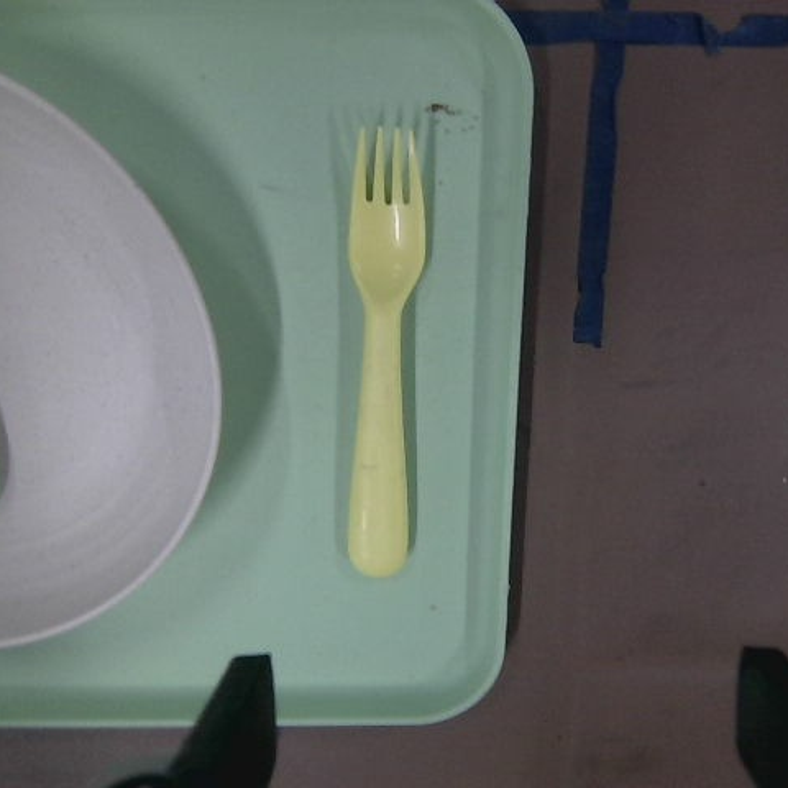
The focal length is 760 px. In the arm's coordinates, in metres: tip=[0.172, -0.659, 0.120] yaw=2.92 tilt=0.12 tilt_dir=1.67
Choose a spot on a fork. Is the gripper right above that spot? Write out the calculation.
Fork: at (381, 394)
Where the gripper would land: (466, 480)
Gap right in the picture ≈ -0.029 m
Gap up in the picture ≈ 0.034 m
Picture right, in the arm's axes = (cos(yaw), sin(yaw)) = (cos(2.92), sin(2.92)) = (-0.976, 0.220)
Picture up, in the arm's axes = (-sin(yaw), cos(yaw)) = (-0.220, -0.976)
Move = gap right × picture right + gap up × picture up = -0.029 × (-0.976, 0.220) + 0.034 × (-0.220, -0.976) = (0.021, -0.040) m
Target = tip + move = (0.172, -0.659) + (0.021, -0.040) = (0.193, -0.699) m
Length of the move = √(0.021² + (-0.040)²) = 0.045 m
Lined up (within 0.02 m)? 0.045 ≥ 0.02, so no
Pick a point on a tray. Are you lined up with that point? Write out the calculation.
Tray: at (458, 659)
Where the gripper would land: (466, 480)
Gap right in the picture ≈ -0.004 m
Gap up in the picture ≈ -0.077 m
Picture right, in the arm's axes = (cos(yaw), sin(yaw)) = (cos(2.92), sin(2.92)) = (-0.976, 0.220)
Picture up, in the arm's axes = (-sin(yaw), cos(yaw)) = (-0.220, -0.976)
Move = gap right × picture right + gap up × picture up = -0.004 × (-0.976, 0.220) + (-0.077) × (-0.220, -0.976) = (0.021, 0.074) m
Target = tip + move = (0.172, -0.659) + (0.021, 0.074) = (0.193, -0.585) m
Length of the move = √(0.021² + 0.074²) = 0.077 m
Lined up (within 0.02 m)? 0.077 ≥ 0.02, so no
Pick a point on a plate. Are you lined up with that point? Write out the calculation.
Plate: at (82, 411)
Where the gripper would land: (466, 480)
Gap right in the picture ≈ -0.133 m
Gap up in the picture ≈ 0.032 m
Picture right, in the arm's axes = (cos(yaw), sin(yaw)) = (cos(2.92), sin(2.92)) = (-0.976, 0.220)
Picture up, in the arm's axes = (-sin(yaw), cos(yaw)) = (-0.220, -0.976)
Move = gap right × picture right + gap up × picture up = -0.133 × (-0.976, 0.220) + 0.032 × (-0.220, -0.976) = (0.123, -0.060) m
Target = tip + move = (0.172, -0.659) + (0.123, -0.060) = (0.295, -0.719) m
Length of the move = √(0.123² + (-0.060)²) = 0.137 m
Lined up (within 0.02 m)? 0.137 ≥ 0.02, so no
